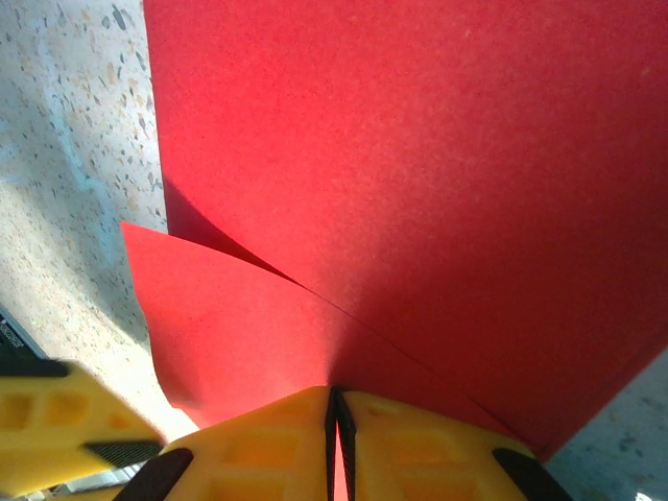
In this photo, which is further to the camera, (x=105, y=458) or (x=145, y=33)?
(x=105, y=458)

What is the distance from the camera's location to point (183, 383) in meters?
0.140

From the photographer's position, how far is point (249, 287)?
0.096 metres

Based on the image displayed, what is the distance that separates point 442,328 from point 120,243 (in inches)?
4.45

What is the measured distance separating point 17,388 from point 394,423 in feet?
0.366

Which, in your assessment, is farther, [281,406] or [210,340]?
[210,340]

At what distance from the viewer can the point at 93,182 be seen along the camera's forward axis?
12.8 cm

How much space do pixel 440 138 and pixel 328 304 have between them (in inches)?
1.62

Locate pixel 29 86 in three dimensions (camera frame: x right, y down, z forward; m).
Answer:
(-0.097, -0.054, 0.129)

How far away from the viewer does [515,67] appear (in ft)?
0.148

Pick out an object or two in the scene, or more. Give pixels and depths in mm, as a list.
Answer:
- paper (418, 157): 57 mm

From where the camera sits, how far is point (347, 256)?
7.4 cm

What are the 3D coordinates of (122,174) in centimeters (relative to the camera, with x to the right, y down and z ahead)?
(-6.0, -2.2, 11.4)

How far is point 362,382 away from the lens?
85 mm

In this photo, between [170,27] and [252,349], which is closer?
[170,27]

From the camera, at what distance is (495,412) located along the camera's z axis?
67 mm

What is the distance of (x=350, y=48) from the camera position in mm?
56

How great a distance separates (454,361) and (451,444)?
13mm
